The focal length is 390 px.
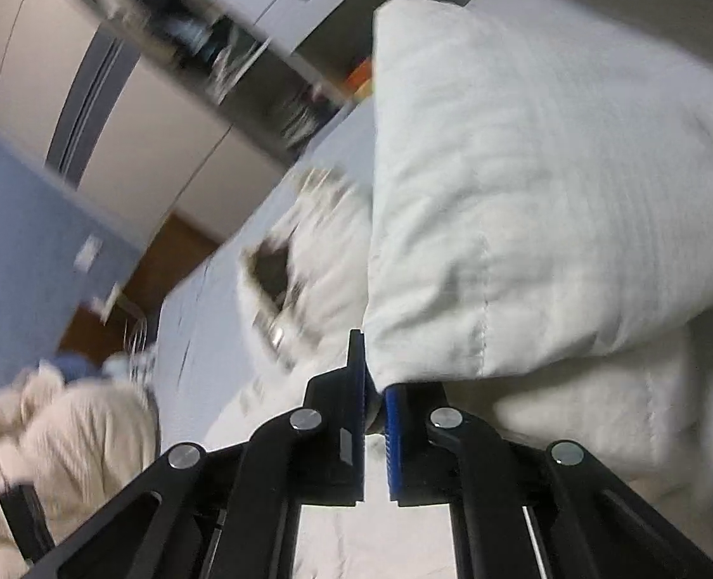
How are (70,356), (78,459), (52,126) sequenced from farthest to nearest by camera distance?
1. (52,126)
2. (70,356)
3. (78,459)

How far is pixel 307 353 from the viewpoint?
16.43 inches

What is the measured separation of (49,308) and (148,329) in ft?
1.755

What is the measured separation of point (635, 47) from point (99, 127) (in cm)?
190.6

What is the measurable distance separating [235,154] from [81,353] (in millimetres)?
1085

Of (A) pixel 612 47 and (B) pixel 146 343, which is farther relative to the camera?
(B) pixel 146 343

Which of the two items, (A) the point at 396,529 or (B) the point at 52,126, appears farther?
(B) the point at 52,126

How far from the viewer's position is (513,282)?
100 millimetres

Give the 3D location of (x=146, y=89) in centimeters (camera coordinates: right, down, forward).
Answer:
(-87.9, -79.1, 127.7)

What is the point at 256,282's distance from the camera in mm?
512

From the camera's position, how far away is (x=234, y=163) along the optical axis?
1547mm

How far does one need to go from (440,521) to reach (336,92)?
1.538 m

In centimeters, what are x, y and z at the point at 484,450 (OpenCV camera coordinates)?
(2.4, 3.1, 6.7)

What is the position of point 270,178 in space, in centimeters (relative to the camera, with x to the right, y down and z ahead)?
(-37.1, -46.8, 160.3)

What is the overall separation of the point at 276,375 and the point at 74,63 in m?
1.669

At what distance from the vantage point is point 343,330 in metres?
0.387

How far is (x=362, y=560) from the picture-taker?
0.830 ft

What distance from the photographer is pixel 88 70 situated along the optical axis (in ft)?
3.851

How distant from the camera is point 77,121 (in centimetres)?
134.9

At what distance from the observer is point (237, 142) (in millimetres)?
1479

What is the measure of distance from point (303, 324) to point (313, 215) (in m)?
0.128

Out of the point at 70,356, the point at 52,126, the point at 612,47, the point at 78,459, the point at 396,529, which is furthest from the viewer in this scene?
the point at 52,126
